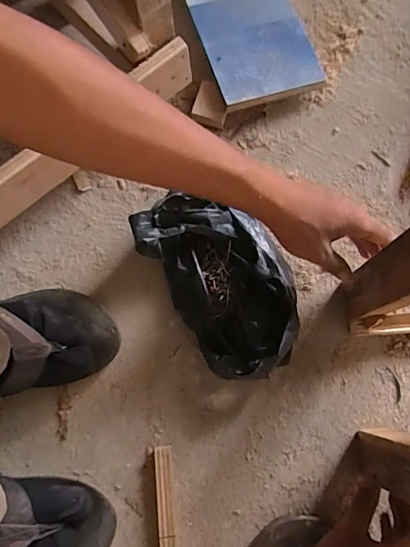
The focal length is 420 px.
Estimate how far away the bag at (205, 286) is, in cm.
48.8
